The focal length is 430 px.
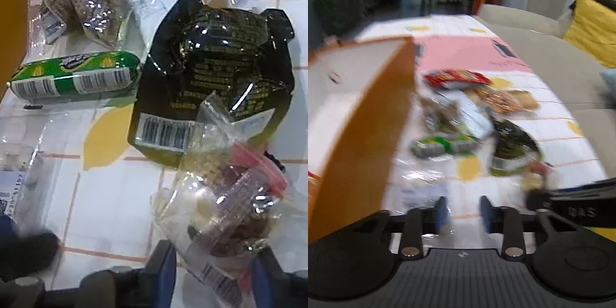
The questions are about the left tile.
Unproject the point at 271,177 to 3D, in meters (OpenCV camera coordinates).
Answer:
(0.037, 0.007, 0.135)

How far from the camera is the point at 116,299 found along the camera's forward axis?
0.306 feet

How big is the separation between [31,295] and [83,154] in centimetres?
14.7

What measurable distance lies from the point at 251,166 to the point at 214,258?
0.107ft

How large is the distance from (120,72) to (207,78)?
5.2 cm

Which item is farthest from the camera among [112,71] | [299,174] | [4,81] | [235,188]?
[4,81]

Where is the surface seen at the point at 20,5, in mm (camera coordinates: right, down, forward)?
(-93, -99, 273)

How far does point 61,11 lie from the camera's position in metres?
0.24

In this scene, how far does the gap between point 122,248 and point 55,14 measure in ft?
0.45

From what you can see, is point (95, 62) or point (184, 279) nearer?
point (184, 279)

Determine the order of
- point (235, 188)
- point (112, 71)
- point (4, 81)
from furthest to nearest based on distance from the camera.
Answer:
1. point (4, 81)
2. point (112, 71)
3. point (235, 188)

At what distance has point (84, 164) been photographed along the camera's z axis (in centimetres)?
22.8

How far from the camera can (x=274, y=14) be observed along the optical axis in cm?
19.4

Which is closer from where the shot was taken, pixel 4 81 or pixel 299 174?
pixel 299 174

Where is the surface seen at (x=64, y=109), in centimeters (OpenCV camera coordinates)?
(-5.2, -2.6, 24.9)

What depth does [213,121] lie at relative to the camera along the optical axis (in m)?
0.15

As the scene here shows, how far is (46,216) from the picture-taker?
226 millimetres

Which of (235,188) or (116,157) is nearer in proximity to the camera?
(235,188)

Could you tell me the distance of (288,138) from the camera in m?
0.19

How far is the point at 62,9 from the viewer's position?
0.24 meters

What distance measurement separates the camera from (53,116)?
0.25 m

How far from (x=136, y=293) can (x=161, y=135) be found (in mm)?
108

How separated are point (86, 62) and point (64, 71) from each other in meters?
0.01
